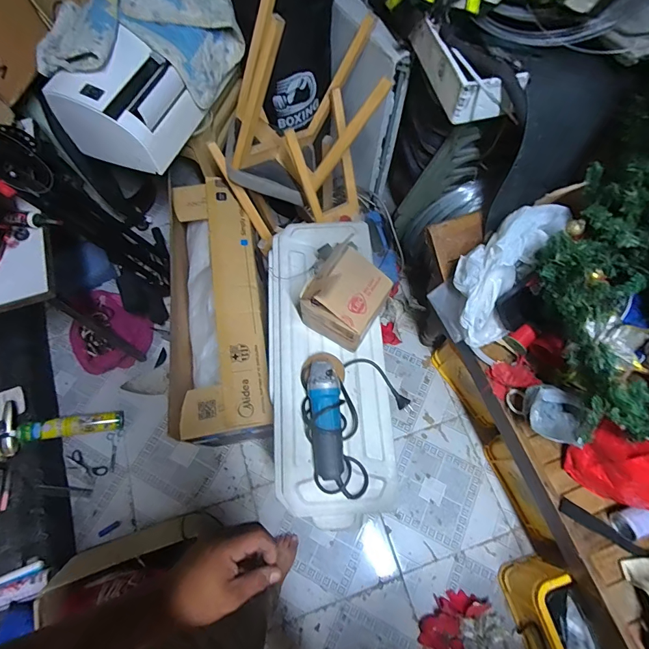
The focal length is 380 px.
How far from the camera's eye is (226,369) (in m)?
1.086

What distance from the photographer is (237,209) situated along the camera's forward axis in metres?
1.292

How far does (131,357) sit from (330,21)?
1337 millimetres

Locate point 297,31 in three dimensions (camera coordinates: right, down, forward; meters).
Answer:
(-0.077, -0.841, 1.087)

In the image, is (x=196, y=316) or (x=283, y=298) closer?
(x=283, y=298)

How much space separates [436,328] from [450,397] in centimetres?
31.7

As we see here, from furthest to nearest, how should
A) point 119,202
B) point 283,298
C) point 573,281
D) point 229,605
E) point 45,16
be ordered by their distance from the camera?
point 119,202, point 45,16, point 283,298, point 573,281, point 229,605

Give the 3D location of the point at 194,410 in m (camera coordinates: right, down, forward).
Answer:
(-0.367, 0.244, 1.070)

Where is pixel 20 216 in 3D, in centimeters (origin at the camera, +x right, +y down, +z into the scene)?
(-74.7, -26.6, 93.0)

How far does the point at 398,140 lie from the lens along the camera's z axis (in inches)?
53.69

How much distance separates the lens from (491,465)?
1344 mm

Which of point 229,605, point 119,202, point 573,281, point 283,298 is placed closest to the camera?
point 229,605

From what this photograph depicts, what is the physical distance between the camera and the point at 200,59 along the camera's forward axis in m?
1.089

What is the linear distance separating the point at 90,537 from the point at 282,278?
1.041 m

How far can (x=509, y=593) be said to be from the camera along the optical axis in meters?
1.184

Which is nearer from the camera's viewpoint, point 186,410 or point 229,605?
point 229,605

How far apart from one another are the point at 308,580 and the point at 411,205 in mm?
1282

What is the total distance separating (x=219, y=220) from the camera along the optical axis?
128.2 centimetres

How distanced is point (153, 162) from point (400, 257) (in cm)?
92.3

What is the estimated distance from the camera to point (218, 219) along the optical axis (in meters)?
1.283

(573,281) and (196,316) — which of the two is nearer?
(573,281)

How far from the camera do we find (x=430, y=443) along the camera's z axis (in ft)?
4.528

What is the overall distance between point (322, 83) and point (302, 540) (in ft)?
5.046
